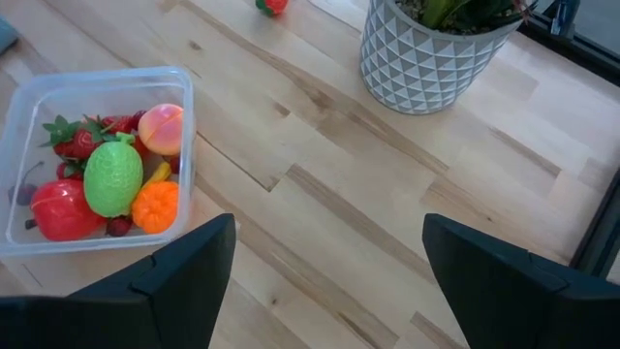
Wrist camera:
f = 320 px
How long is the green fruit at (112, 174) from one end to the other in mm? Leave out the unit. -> 70
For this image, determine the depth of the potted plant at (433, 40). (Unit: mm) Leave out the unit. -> 257
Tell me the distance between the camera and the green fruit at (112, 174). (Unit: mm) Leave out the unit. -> 282
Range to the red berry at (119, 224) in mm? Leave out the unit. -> 304
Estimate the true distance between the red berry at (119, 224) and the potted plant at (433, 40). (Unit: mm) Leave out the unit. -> 332
